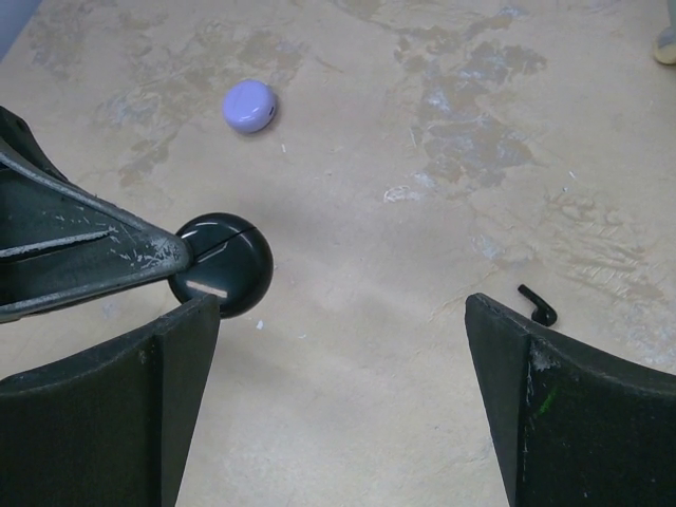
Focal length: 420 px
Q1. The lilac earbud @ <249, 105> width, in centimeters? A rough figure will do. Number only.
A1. 5

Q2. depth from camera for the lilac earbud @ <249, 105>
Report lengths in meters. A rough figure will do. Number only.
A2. 0.37

